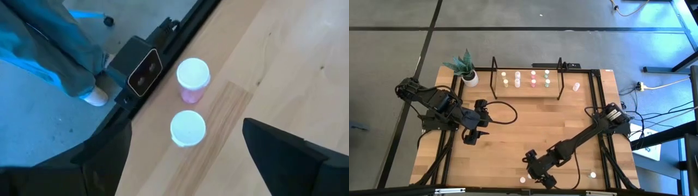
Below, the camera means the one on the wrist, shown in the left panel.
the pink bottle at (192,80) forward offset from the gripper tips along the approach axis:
4.4 cm.
